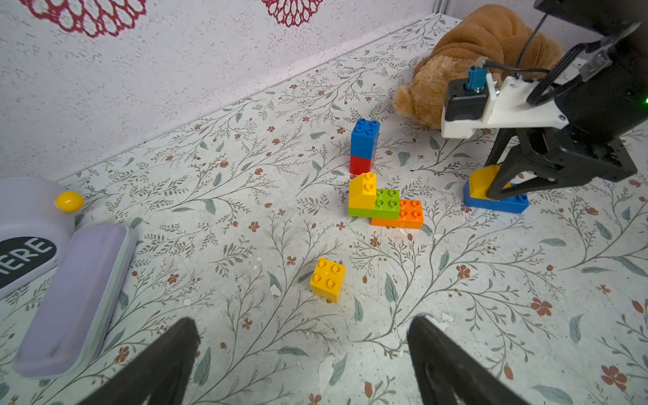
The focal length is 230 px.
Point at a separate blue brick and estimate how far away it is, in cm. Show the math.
Pixel: (368, 128)
Endpoints: (351, 136), (377, 141)
Span in pixels = √((377 − 351)² + (141 − 136)²) = 26 px
Real span ≈ 3.5 cm
Depth = focal length × real span ÷ span in pixels = 230 × 3.5 ÷ 26 = 31.0 cm
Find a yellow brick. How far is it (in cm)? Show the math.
Pixel: (329, 272)
Endpoints: (313, 274), (341, 285)
Span in pixels = √((341 − 313)² + (285 − 274)²) = 30 px
Real span ≈ 3.2 cm
Depth = focal length × real span ÷ span in pixels = 230 × 3.2 ÷ 30 = 24.5 cm
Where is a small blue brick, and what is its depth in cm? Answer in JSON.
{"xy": [514, 204], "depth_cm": 28.5}
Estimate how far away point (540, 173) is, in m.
0.238
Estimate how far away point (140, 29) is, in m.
0.399
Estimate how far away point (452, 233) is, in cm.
29.4
